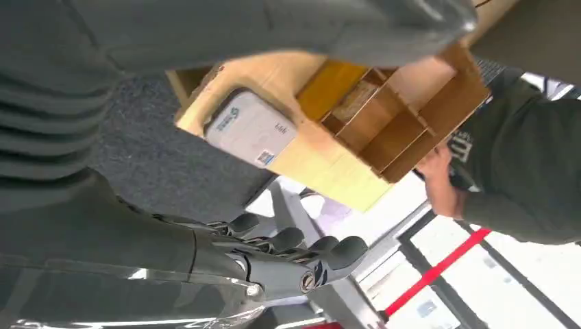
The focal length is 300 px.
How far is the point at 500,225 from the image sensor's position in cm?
82.8

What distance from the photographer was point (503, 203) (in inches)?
32.44

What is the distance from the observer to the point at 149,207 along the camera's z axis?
1457 mm

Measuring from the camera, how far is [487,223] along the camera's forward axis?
84.7 centimetres

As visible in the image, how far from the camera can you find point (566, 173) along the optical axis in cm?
71.4
